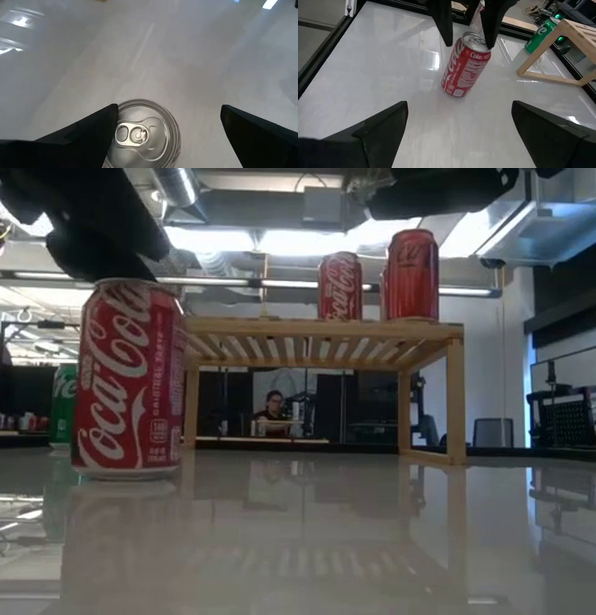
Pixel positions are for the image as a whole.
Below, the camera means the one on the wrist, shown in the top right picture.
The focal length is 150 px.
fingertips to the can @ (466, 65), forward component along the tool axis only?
15.2 centimeters
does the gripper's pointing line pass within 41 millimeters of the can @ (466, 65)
yes
